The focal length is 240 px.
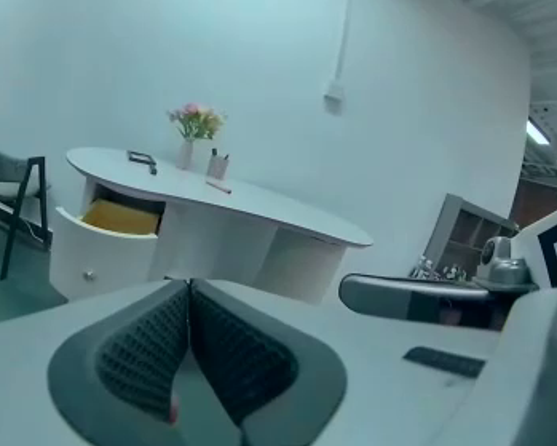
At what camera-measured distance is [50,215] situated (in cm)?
104.9

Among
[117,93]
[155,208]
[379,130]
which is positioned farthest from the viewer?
[379,130]

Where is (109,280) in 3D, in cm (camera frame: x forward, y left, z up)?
(48.1, 37.6, -15.8)

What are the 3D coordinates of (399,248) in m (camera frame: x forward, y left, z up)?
(1.685, -0.800, -0.186)

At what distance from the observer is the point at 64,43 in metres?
0.73

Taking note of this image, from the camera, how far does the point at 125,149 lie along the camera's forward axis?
1047mm

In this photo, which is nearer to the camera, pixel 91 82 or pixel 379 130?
pixel 91 82

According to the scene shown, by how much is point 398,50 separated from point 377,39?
159 millimetres

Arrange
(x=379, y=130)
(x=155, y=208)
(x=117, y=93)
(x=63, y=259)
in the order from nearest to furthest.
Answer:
(x=63, y=259) → (x=155, y=208) → (x=117, y=93) → (x=379, y=130)

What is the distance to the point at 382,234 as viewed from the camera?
1608 mm

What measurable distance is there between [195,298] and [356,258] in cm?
159.7

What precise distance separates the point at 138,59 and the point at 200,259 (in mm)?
1187

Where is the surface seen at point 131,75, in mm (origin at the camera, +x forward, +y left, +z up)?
(926, 723, 753)

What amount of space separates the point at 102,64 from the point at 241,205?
1089 millimetres

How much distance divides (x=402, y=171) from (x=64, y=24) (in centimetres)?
224.8

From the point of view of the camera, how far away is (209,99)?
108.7 cm

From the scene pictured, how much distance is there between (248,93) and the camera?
44.50 inches

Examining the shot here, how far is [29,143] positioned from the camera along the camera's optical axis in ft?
2.83

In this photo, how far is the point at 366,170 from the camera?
1.44m

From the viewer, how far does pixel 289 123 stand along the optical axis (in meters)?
1.24

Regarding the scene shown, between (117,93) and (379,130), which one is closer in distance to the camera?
(117,93)

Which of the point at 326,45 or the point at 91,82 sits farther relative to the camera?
the point at 326,45

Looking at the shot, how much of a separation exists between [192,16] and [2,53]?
133.6 cm
